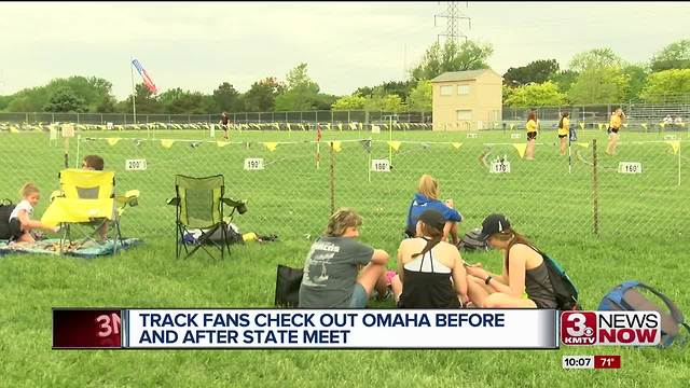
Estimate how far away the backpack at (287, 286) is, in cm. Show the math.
Edges: (290, 266), (286, 308)
True size ≈ 35.7 cm
Apparent size = √((290 − 286)² + (308 − 266)²) = 42 px
Focal length ≈ 680 px
Distance = focal length × true size ÷ apparent size = 680 × 35.7 ÷ 42 = 578.0 cm
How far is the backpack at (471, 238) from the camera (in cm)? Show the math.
Edges: (458, 245), (487, 246)
True size ≈ 34.2 cm
Apparent size = √((487 − 458)² + (246 − 245)²) = 29 px
Distance = focal length × true size ÷ apparent size = 680 × 34.2 ÷ 29 = 801.9 cm
